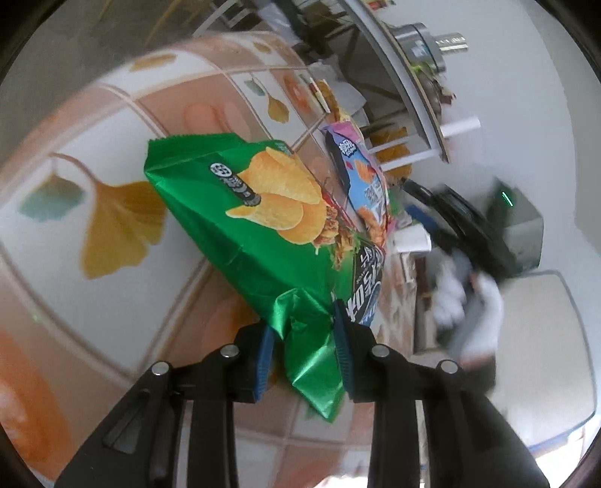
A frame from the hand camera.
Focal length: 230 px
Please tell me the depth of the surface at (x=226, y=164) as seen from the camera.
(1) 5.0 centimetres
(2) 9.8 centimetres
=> (2)
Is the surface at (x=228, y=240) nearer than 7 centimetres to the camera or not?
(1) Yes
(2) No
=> (2)
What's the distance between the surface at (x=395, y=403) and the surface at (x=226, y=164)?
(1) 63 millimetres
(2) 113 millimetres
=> (2)
